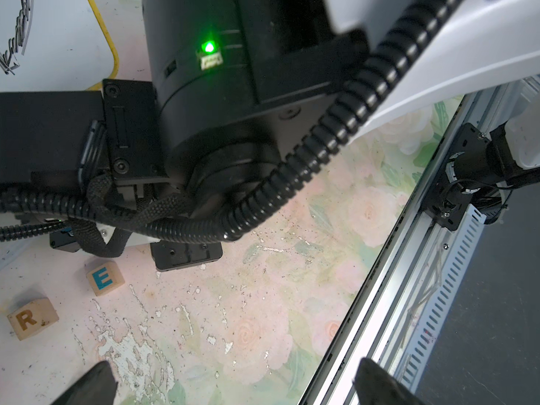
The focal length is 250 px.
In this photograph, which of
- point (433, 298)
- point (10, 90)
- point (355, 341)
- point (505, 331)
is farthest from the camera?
point (505, 331)

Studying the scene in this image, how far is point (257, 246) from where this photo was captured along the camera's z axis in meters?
0.355

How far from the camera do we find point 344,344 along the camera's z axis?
366mm

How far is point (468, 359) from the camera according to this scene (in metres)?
0.426

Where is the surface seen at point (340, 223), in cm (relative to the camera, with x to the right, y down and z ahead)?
(10.7, 3.3, 40.8)

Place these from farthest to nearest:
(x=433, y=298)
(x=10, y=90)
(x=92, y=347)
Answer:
(x=433, y=298)
(x=92, y=347)
(x=10, y=90)

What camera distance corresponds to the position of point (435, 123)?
51.6cm

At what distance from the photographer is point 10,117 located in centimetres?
9.2

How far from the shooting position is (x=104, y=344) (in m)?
0.265

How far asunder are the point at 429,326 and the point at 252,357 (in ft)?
0.947

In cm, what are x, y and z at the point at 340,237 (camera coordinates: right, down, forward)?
(10.5, 5.3, 40.2)

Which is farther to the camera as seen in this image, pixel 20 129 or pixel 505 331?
pixel 505 331

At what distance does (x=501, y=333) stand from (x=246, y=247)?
0.453m

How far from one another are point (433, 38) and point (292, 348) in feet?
1.151

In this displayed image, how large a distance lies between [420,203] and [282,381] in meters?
0.354

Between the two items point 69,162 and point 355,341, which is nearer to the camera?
point 69,162

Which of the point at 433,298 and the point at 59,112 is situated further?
the point at 433,298

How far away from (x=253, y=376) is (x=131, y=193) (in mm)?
303

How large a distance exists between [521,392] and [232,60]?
0.642 meters

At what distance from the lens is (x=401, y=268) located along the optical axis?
1.400 ft

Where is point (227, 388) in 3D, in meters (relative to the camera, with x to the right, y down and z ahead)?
(-0.055, 0.227, 0.300)

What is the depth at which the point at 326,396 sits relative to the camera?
34.1cm

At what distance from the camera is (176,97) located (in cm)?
8.5
